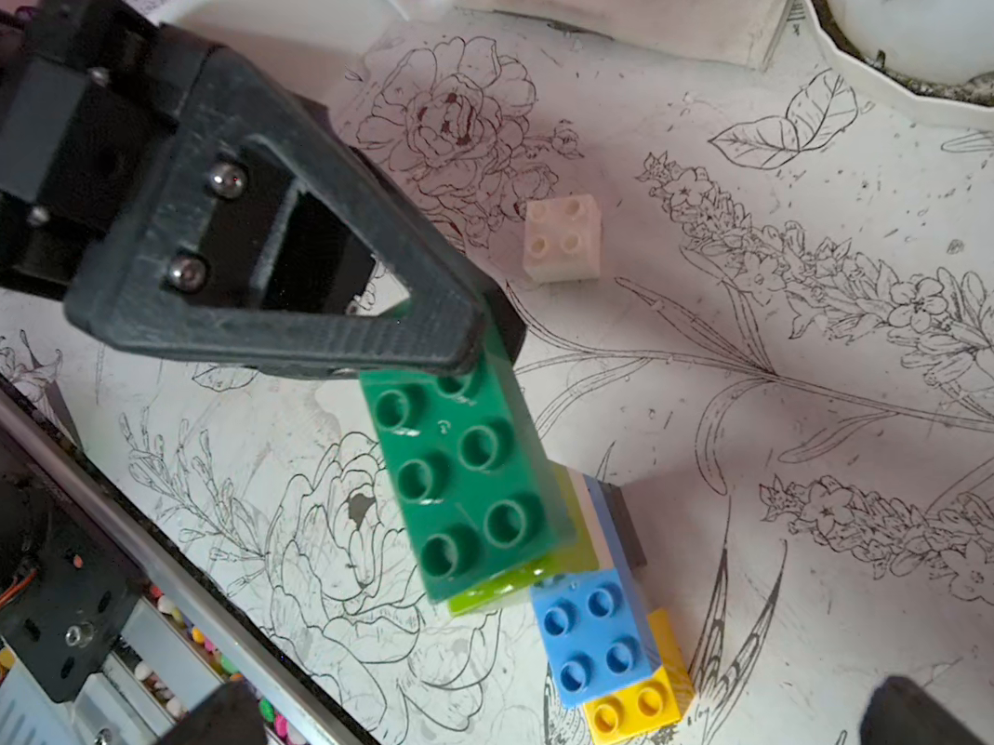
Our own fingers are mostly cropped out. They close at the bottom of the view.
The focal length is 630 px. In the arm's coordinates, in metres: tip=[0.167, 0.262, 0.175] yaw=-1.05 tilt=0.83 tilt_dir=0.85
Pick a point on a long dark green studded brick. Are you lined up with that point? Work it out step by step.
Long dark green studded brick: pixel (473, 478)
Spot straight below the gripper: (704, 634)
Error right in the image ≈ -0.029 m
Error up in the image ≈ 0.038 m
Image right, in the arm's axes = (cos(yaw), sin(yaw)) = (cos(-1.05), sin(-1.05)) = (0.498, -0.867)
Image up, in the arm's axes = (-sin(yaw), cos(yaw)) = (0.867, 0.498)
Move = error right * image right + error up * image up = -0.029 * (0.498, -0.867) + 0.038 * (0.867, 0.498) = (0.019, 0.044) m
New position = tip + move = (0.167, 0.262) + (0.019, 0.044) = (0.186, 0.306) m
Length of the move = sqrt(0.019^2 + 0.044^2) = 0.048 m
Lined up (within 0.02 m)? 0.048 >= 0.02, so no
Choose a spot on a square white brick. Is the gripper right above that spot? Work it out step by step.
Square white brick: pixel (560, 219)
Spot straight below the gripper: (704, 634)
Error right in the image ≈ -0.053 m
Error up in the image ≈ 0.165 m
Image right, in the arm's axes = (cos(yaw), sin(yaw)) = (cos(-1.05), sin(-1.05)) = (0.498, -0.867)
Image up, in the arm's axes = (-sin(yaw), cos(yaw)) = (0.867, 0.498)
Move = error right * image right + error up * image up = -0.053 * (0.498, -0.867) + 0.165 * (0.867, 0.498) = (0.117, 0.128) m
New position = tip + move = (0.167, 0.262) + (0.117, 0.128) = (0.284, 0.390) m
Length of the move = sqrt(0.117^2 + 0.128^2) = 0.173 m
Lined up (within 0.02 m)? 0.173 >= 0.02, so no
